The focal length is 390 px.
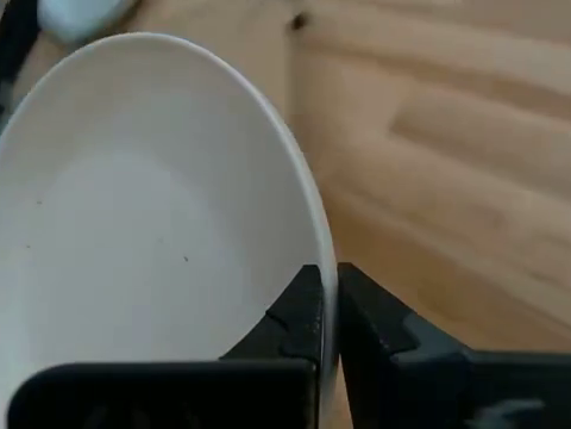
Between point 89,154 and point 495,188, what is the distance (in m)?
0.22

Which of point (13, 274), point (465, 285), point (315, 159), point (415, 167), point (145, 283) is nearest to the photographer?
point (145, 283)

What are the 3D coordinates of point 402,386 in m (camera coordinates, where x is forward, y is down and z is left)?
(0.054, 0.024, -0.017)

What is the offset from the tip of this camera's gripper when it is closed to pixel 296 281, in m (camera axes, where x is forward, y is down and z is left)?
(-0.018, -0.003, 0.010)

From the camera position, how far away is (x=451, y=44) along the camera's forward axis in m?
0.26

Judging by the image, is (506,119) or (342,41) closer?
(506,119)

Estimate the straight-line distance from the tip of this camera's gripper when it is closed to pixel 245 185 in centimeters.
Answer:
4.0

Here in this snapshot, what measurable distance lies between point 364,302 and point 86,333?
0.12 meters

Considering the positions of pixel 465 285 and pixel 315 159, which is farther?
pixel 315 159

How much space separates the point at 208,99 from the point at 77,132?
0.06 metres

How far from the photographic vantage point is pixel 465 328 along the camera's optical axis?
0.718 ft

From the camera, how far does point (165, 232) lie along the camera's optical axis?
14.2 centimetres

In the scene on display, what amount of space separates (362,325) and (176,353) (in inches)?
3.45

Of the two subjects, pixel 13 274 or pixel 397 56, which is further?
pixel 397 56

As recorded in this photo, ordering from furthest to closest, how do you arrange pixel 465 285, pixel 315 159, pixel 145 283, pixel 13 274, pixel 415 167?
pixel 315 159 > pixel 415 167 > pixel 465 285 > pixel 13 274 > pixel 145 283

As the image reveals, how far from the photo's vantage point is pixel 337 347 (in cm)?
9.5

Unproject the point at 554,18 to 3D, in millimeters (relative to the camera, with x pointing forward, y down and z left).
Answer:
(233, -120, -166)

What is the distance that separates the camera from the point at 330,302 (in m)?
0.09

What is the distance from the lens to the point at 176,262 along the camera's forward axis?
0.14 meters

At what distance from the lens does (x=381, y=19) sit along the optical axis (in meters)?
0.28

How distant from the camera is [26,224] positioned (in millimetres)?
165

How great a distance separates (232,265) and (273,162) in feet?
0.12

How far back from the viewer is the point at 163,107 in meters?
0.14

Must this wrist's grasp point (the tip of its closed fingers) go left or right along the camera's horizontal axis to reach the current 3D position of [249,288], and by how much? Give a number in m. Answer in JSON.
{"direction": "left", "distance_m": 0.024}

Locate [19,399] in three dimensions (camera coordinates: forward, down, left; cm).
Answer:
(3.7, 1.8, 2.5)

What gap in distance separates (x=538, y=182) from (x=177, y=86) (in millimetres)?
203

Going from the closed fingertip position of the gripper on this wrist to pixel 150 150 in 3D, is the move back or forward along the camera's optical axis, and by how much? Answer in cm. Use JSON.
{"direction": "forward", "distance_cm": 3.3}
